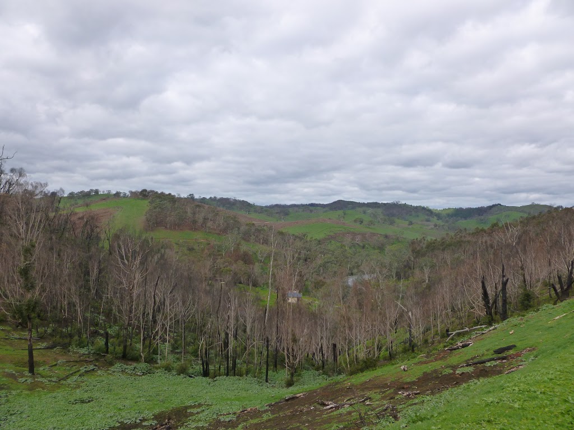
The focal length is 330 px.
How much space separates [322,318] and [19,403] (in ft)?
176

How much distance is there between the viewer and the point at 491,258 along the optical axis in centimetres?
6694

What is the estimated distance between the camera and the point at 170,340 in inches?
2451

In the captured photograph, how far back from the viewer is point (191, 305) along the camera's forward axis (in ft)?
226

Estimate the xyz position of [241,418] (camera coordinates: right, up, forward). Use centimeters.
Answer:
(-366, -1654, 2664)

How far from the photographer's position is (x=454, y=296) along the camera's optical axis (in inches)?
2943

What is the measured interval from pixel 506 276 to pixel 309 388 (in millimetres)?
43393

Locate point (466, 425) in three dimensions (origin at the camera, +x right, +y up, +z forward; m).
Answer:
(6.46, -7.60, 11.84)

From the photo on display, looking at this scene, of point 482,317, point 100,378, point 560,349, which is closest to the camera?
point 560,349

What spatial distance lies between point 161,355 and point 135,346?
176 inches

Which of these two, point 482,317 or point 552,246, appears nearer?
point 482,317

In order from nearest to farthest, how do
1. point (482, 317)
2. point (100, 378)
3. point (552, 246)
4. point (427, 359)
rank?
point (427, 359) → point (100, 378) → point (482, 317) → point (552, 246)

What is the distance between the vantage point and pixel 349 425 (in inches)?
690

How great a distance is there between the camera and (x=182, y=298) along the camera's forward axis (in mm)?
65562

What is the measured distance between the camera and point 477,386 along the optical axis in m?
17.5

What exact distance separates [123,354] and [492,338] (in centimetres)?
4693

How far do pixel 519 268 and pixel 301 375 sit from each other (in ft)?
147

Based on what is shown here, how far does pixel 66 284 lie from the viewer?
53688 millimetres

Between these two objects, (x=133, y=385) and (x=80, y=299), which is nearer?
(x=133, y=385)

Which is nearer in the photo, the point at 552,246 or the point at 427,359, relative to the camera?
the point at 427,359

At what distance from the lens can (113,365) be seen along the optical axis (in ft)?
144

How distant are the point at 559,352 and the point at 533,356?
5.82 ft

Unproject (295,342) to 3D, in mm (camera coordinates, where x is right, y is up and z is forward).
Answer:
(1372, -20232, 51844)
